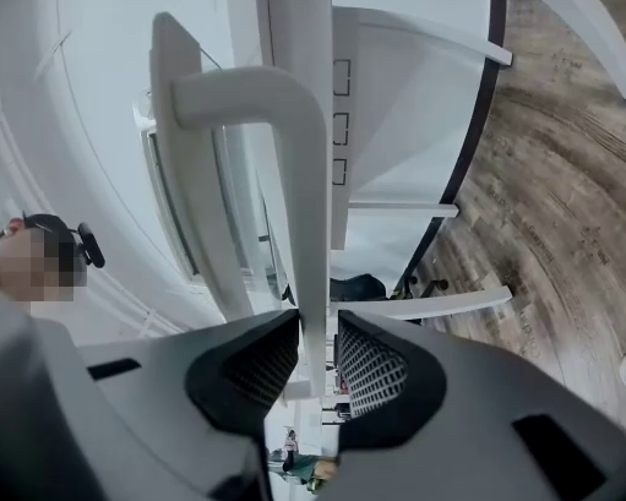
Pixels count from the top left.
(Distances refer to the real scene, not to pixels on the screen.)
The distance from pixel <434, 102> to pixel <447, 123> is 110 mm.
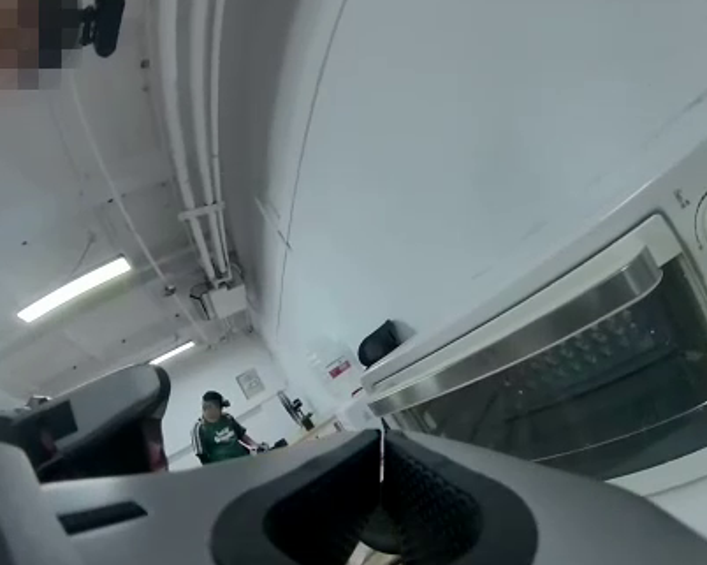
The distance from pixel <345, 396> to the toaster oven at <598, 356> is 1701 mm.
